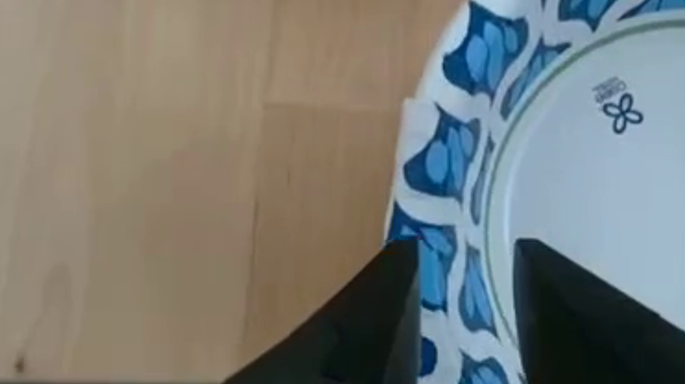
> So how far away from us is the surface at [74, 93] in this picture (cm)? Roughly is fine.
19cm
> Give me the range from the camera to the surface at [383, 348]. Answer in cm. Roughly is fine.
7cm
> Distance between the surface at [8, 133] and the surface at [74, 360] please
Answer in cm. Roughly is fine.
7cm
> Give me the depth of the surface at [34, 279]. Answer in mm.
187mm
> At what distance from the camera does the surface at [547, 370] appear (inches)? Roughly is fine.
3in
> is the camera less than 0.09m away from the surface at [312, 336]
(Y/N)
Y
